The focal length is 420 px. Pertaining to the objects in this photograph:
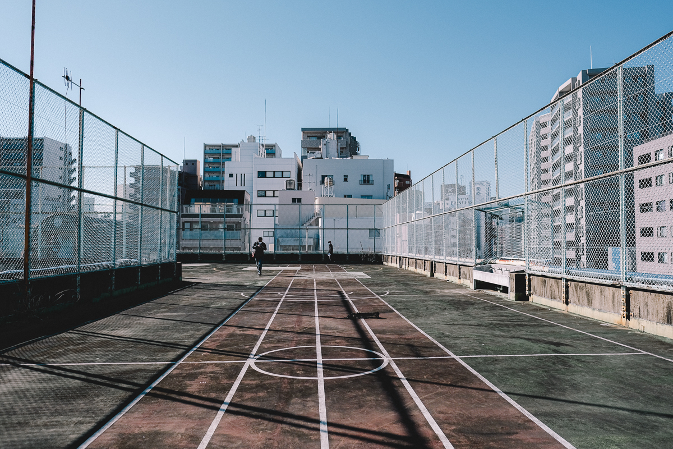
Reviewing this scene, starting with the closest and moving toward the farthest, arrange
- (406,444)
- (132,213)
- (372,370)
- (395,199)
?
(406,444) → (372,370) → (132,213) → (395,199)

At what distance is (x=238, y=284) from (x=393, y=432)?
575 inches

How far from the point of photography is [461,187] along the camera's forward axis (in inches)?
739

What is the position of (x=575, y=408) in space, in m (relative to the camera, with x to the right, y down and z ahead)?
(2.58, 1.99, 4.50)

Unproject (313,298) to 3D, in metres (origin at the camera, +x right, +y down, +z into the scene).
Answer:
(-0.72, 2.36, 13.29)

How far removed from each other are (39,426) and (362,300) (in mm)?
9667

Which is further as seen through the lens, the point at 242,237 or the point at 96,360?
the point at 242,237

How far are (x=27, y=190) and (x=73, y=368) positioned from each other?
15.2 ft

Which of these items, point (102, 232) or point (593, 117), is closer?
point (593, 117)

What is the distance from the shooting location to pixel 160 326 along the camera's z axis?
9164 millimetres

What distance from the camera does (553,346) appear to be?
23.8ft

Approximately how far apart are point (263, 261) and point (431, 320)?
27.4 m

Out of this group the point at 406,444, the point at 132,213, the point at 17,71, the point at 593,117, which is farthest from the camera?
the point at 132,213

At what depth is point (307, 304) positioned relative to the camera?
12102mm

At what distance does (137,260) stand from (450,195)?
13.8 m

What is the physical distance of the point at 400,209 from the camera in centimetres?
3077

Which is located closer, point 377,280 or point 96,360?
point 96,360

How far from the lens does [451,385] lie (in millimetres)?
5227

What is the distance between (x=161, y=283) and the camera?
1666 cm

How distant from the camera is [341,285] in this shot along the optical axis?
1747 centimetres

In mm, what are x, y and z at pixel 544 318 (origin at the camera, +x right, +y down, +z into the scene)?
(4973, 2248, 10000)

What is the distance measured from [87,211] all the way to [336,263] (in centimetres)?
2572

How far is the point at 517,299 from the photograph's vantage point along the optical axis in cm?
1305
